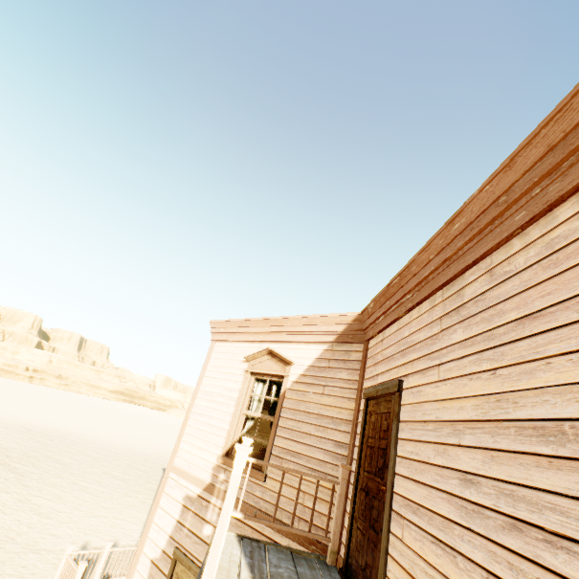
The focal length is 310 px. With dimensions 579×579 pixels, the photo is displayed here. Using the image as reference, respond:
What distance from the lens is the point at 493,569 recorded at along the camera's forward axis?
1689 mm

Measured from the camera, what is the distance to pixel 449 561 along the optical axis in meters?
2.03

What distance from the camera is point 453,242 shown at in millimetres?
2903

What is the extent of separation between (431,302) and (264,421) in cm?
707

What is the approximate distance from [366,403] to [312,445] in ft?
4.32

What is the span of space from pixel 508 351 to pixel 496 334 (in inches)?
7.2

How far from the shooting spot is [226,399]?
672 cm

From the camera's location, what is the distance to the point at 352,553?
3529 millimetres

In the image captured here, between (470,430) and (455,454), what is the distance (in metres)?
0.24

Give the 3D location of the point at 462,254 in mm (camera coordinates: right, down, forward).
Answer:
(1553, -311, 2766)

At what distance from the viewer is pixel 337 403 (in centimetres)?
504

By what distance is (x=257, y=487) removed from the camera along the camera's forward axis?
5213 mm

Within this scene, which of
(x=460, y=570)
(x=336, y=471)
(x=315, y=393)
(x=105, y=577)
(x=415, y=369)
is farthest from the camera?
(x=105, y=577)

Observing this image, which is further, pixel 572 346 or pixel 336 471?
pixel 336 471

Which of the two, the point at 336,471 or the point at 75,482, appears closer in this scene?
the point at 336,471

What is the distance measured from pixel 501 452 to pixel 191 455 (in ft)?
20.9

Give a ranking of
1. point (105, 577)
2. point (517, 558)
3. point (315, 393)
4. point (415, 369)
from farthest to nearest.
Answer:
point (105, 577) > point (315, 393) > point (415, 369) > point (517, 558)

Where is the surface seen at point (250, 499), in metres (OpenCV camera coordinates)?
(-0.67, 3.59, 5.20)

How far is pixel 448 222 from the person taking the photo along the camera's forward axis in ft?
9.59

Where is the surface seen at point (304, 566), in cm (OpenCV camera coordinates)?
(18, 329, 361)

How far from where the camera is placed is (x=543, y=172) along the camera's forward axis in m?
1.98

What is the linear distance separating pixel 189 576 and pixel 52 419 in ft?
122

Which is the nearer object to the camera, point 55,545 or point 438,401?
point 438,401
